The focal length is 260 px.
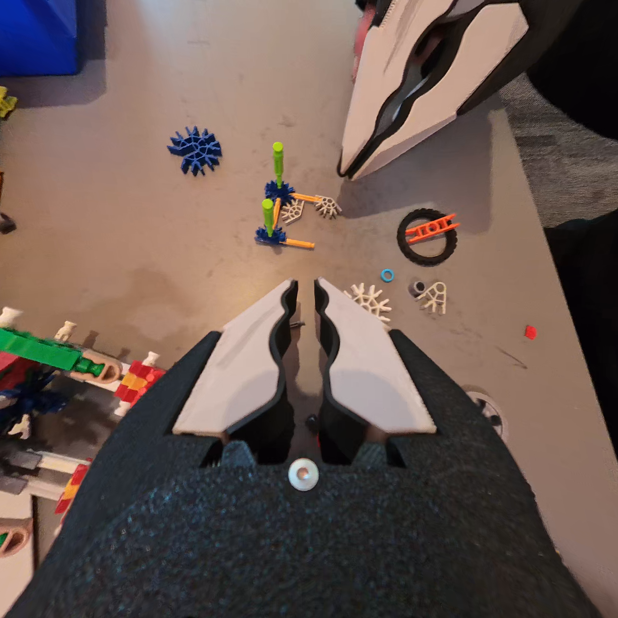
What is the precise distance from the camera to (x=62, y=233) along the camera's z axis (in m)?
0.177

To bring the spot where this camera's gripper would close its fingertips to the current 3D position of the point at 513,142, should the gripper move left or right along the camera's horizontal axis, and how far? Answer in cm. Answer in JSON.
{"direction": "right", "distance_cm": 17.8}

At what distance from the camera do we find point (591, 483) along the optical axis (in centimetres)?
17.6

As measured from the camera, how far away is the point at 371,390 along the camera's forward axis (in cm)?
7.3

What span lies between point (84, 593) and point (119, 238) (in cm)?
19.6

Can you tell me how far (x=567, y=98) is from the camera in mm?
233

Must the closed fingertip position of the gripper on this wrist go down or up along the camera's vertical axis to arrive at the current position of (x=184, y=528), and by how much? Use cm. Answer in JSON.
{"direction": "down", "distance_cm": 5.3}

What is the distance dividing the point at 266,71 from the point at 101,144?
14.4cm

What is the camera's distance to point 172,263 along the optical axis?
0.180 meters

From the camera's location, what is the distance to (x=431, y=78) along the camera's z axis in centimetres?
13.9

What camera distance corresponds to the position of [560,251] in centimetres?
27.7

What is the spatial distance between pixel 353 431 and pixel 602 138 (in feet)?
6.238

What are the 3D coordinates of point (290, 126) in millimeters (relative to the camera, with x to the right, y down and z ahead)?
(-15, -148, 210)

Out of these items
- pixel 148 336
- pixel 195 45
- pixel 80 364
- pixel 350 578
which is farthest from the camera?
pixel 195 45

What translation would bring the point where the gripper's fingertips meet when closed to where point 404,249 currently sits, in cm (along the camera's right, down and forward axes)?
(7.1, -2.8, 4.1)

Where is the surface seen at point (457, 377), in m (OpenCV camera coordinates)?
(0.105, 0.048, 0.183)

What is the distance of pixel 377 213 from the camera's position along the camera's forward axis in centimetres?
20.2

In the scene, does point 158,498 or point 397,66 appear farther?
point 397,66

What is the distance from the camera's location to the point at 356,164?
0.160 meters

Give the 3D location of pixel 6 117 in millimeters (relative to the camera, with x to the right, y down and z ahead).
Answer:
(-221, -140, 189)

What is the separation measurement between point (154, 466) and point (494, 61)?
21.5cm

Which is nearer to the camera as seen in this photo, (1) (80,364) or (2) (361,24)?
(1) (80,364)

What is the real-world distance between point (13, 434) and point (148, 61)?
0.910ft

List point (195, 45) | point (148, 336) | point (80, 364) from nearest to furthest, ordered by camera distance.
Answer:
point (80, 364), point (148, 336), point (195, 45)

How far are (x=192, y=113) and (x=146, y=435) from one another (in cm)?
23.8

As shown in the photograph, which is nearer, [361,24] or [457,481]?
[457,481]

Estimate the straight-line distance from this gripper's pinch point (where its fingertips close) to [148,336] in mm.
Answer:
112
